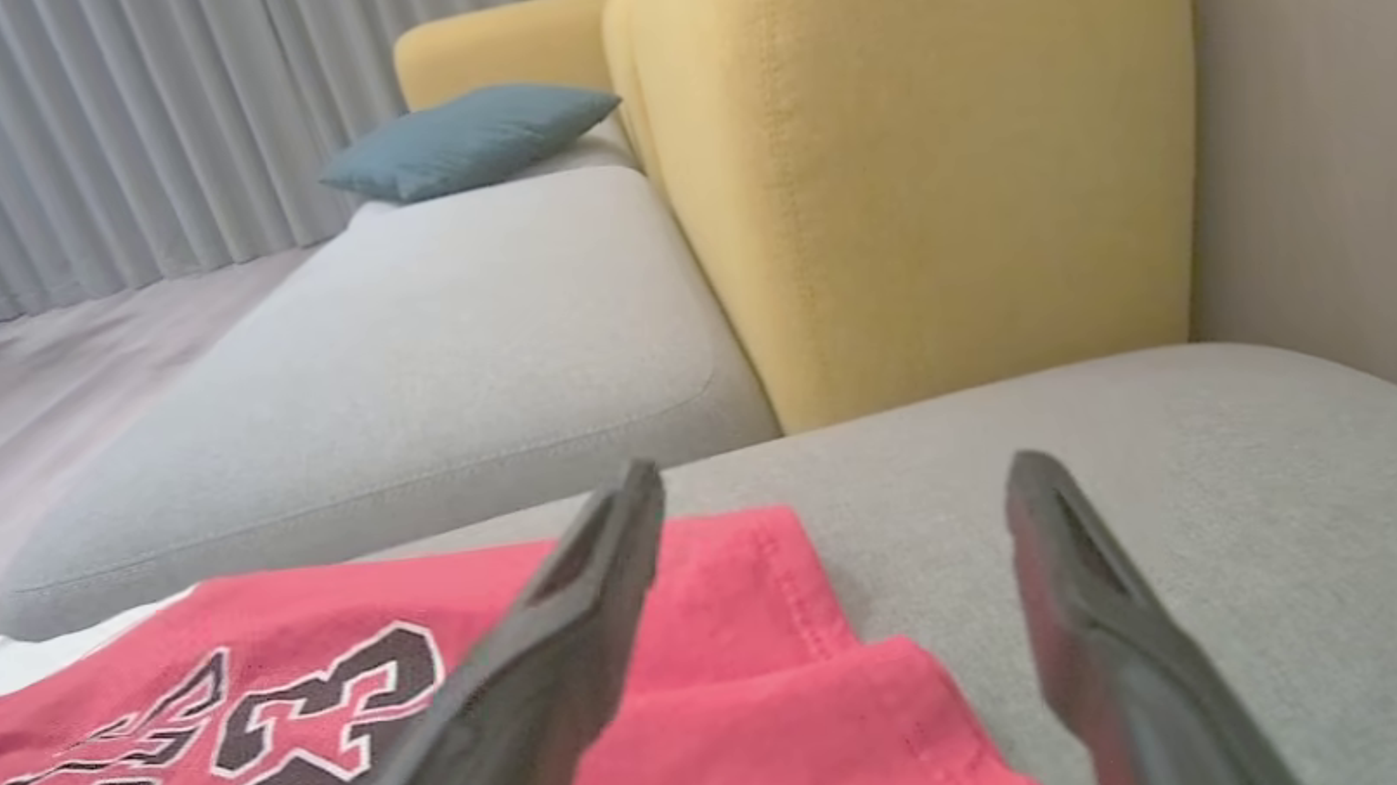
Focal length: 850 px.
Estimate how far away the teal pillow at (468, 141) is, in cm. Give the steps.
Real size: about 52.8 cm
Opposite edges: (341, 188), (602, 93)
Size in pixels = sqrt((602 - 341)^2 + (188 - 93)^2) = 278 px
Distance from the camera = focal length * real size / size in pixels = 850 * 52.8 / 278 = 161.4 cm
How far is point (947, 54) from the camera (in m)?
0.497
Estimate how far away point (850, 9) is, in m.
0.480
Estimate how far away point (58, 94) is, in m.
3.002
